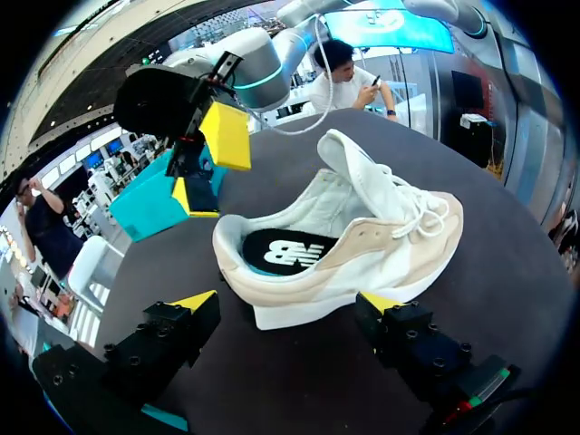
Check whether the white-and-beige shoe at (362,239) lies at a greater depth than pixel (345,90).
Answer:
Nope
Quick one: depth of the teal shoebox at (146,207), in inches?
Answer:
About 14.8 in
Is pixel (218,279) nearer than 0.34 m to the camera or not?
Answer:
Yep
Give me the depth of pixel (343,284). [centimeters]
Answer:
About 13.7 cm
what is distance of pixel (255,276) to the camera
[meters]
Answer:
About 0.140 m
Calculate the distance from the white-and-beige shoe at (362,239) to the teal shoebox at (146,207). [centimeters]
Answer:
About 47.5 cm
